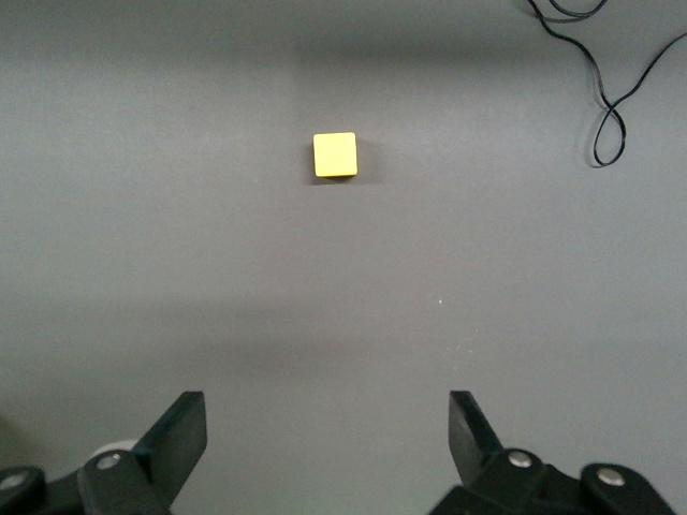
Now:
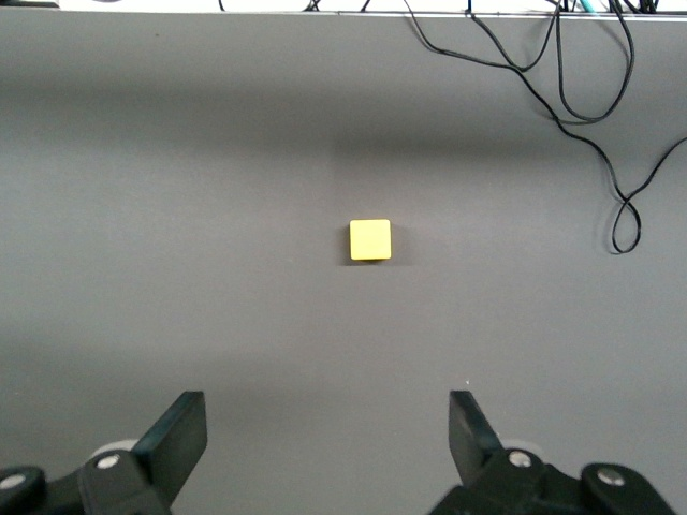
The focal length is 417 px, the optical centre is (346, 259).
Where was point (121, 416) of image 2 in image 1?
[96, 341]
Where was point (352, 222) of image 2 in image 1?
[316, 136]
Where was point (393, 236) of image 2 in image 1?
[360, 151]
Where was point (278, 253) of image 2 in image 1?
[242, 173]
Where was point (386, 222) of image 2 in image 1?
[352, 135]
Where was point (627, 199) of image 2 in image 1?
[612, 106]
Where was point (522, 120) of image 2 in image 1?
[502, 19]
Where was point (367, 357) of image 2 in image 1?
[338, 279]
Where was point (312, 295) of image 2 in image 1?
[280, 216]
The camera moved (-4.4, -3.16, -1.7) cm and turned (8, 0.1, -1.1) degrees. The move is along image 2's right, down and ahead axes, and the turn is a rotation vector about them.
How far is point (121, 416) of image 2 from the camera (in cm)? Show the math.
Match in image 1: (96, 341)
Lens distortion: small
With the camera's turn undone = (96, 341) rotated by (-8, -0.1, 1.1) degrees = (83, 399)
Disparity in x = 83 - 121 = -38 px
Pixels from centre = 83 - 346 = -263 px
Depth = (focal length * move right - pixels from centre * move ahead) / disparity = (417 * (-4.4) - (-263) * (-1.7)) / (-38) = (-1834.8 - 447.1) / (-38) = -2281.9 / (-38) = 60.1 cm
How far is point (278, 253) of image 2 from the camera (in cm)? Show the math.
Match in image 1: (242, 173)
Lens distortion: small
With the camera's turn undone = (242, 173) rotated by (-8, -0.1, 1.1) degrees = (244, 230)
Disparity in x = 244 - 278 = -34 px
Pixels from centre = 244 - 346 = -102 px
Depth = (focal length * move right - pixels from centre * move ahead) / disparity = (417 * (-4.4) - (-102) * (-1.7)) / (-34) = (-1834.8 - 173.4) / (-34) = -2008.2 / (-34) = 59.1 cm
